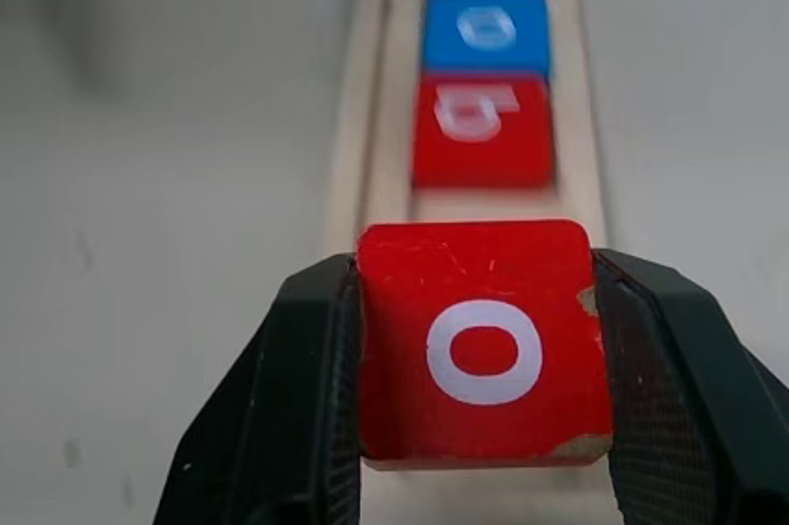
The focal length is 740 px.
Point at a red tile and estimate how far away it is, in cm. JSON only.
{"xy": [483, 358], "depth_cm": 9.0}
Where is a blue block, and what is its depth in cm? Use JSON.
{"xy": [476, 32], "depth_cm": 19.0}
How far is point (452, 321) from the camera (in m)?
0.093
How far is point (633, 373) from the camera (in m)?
0.080
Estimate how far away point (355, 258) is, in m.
0.099
